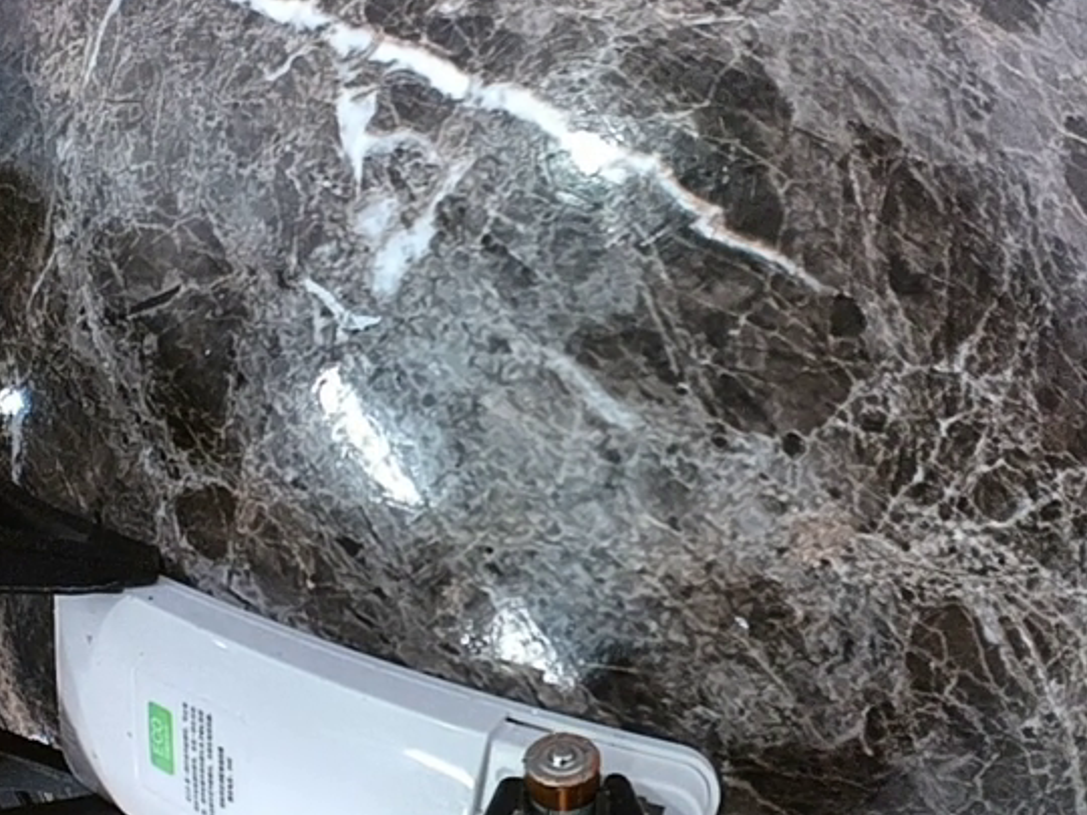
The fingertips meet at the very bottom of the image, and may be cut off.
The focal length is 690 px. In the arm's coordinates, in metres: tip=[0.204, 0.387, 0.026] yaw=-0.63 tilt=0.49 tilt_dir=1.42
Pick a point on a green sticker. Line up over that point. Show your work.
Green sticker: pixel (162, 719)
Spot straight below the gripper: (584, 761)
Error right in the picture ≈ -0.078 m
Error up in the picture ≈ 0.001 m
Picture right, in the arm's axes = (cos(yaw), sin(yaw)) = (cos(-0.63), sin(-0.63)) = (0.808, -0.589)
Picture up, in the arm's axes = (-sin(yaw), cos(yaw)) = (0.589, 0.808)
Move = error right * picture right + error up * picture up = -0.078 * (0.808, -0.589) + 0.001 * (0.589, 0.808) = (-0.062, 0.047) m
New position = tip + move = (0.204, 0.387) + (-0.062, 0.047) = (0.142, 0.434) m
Distance to move = sqrt((-0.062)^2 + 0.047^2) = 0.078 m
Lined up already (within 0.02 m)? 0.078 >= 0.02, so no
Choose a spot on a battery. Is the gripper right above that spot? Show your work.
Battery: pixel (564, 763)
Spot straight below the gripper: (584, 761)
Error right in the picture ≈ 0.003 m
Error up in the picture ≈ 0.012 m
Picture right, in the arm's axes = (cos(yaw), sin(yaw)) = (cos(-0.63), sin(-0.63)) = (0.808, -0.589)
Picture up, in the arm's axes = (-sin(yaw), cos(yaw)) = (0.589, 0.808)
Move = error right * picture right + error up * picture up = 0.003 * (0.808, -0.589) + 0.012 * (0.589, 0.808) = (0.009, 0.008) m
New position = tip + move = (0.204, 0.387) + (0.009, 0.008) = (0.213, 0.395) m
Distance to move = sqrt(0.009^2 + 0.008^2) = 0.012 m
Lined up (within 0.02 m)? 0.012 < 0.02, so yes
